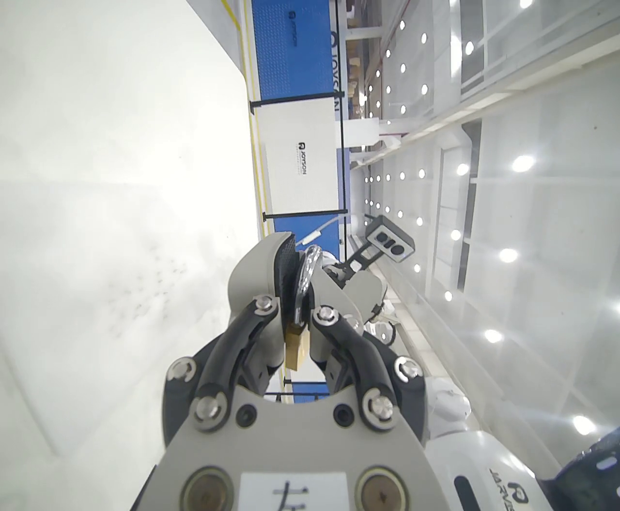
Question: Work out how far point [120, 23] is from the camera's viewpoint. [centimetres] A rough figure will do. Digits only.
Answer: 20

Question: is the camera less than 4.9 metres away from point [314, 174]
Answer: yes

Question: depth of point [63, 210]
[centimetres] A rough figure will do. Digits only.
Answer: 17

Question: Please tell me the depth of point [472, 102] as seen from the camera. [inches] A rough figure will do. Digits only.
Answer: 249

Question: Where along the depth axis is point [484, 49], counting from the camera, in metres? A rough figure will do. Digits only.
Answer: 6.08

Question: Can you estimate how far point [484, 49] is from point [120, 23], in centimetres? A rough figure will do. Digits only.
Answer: 995

